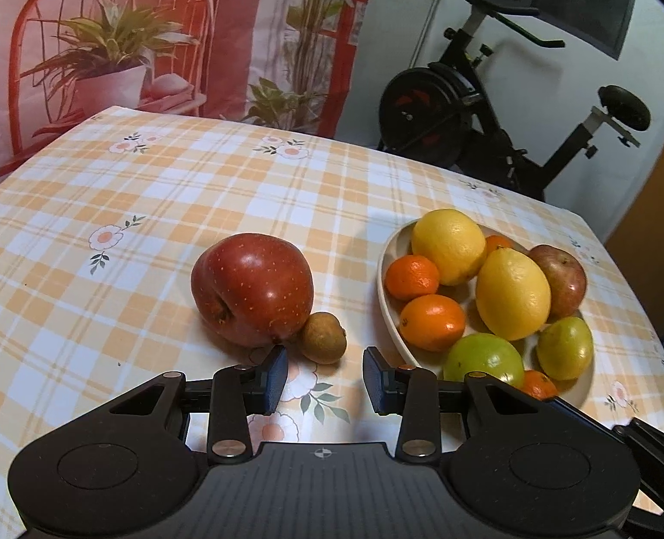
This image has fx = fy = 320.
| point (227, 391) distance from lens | 83 millimeters. |
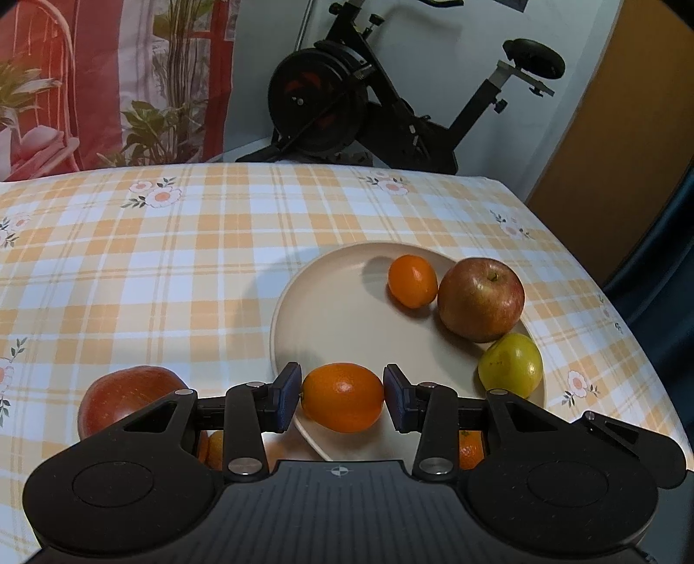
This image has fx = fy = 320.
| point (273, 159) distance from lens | 1291 millimeters. |
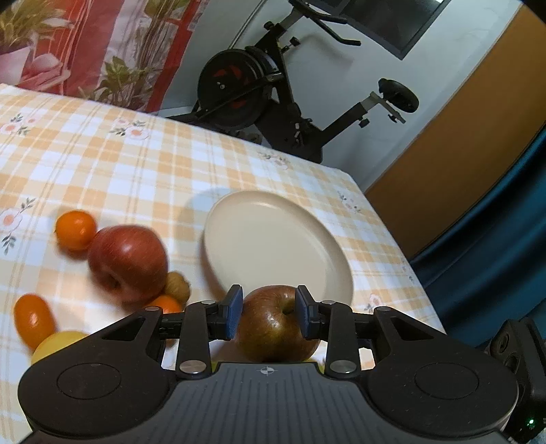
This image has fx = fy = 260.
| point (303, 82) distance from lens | 1278 millimeters. |
